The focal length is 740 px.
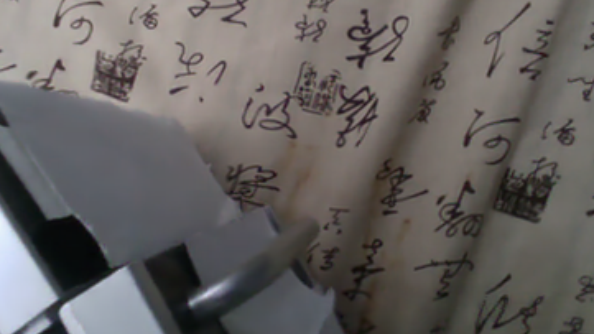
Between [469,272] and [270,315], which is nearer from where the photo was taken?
[270,315]

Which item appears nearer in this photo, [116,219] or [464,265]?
[116,219]

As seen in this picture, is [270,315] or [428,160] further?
[428,160]

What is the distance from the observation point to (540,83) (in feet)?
1.539

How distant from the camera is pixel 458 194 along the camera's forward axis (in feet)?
1.552

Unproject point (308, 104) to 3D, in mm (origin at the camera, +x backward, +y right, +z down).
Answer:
(-492, 8, -42)

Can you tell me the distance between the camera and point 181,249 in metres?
0.290

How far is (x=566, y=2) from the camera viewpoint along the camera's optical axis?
464 millimetres

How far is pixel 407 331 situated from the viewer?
48.1 centimetres

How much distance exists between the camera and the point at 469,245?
476 millimetres

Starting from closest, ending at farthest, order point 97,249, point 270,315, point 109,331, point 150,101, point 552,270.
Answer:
point 109,331 < point 97,249 < point 270,315 < point 552,270 < point 150,101

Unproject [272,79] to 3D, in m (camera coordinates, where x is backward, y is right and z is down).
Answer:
(-0.495, -0.016, -0.058)

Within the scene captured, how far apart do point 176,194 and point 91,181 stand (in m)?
0.086

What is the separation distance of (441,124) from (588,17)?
0.112m

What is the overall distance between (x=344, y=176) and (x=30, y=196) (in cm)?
26.1

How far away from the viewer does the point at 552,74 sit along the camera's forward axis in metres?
0.468

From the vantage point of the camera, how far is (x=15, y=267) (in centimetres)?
24.2

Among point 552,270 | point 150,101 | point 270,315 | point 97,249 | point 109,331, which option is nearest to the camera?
point 109,331

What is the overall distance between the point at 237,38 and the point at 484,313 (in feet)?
0.795

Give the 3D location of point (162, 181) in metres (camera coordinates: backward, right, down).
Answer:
(-0.355, -0.064, 0.007)

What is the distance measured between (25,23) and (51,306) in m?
0.331

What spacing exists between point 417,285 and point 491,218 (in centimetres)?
6.5

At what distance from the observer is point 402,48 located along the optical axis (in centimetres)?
48.0
